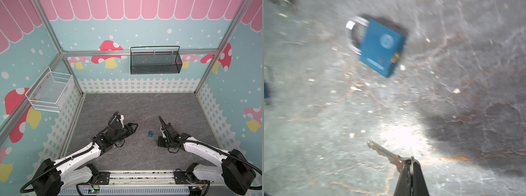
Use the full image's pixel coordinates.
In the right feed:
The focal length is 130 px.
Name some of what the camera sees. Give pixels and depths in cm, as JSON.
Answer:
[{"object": "silver key", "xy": [384, 152], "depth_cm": 14.6}, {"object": "padlock", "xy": [381, 46], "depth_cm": 11.7}]

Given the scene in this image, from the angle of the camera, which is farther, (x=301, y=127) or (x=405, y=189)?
(x=301, y=127)

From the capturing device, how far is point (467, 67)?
0.325 feet

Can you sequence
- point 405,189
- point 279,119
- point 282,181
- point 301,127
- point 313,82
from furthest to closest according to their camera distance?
point 282,181 → point 279,119 → point 301,127 → point 313,82 → point 405,189

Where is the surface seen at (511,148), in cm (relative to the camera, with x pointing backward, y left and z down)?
(-9.1, -9.0, 3.6)

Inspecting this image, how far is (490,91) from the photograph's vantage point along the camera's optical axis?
0.09 metres

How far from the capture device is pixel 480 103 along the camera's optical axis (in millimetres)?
98

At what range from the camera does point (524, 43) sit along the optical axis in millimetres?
80

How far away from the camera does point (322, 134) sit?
0.647ft

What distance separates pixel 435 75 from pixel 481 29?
47mm

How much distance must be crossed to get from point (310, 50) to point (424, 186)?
0.637 feet

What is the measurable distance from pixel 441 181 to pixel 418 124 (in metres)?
0.06

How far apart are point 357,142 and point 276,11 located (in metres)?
0.20

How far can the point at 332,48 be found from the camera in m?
0.17

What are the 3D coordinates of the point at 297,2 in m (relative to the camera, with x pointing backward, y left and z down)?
(-0.181, 0.118, -0.110)

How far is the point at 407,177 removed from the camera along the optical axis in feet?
0.26

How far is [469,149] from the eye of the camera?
0.11 m
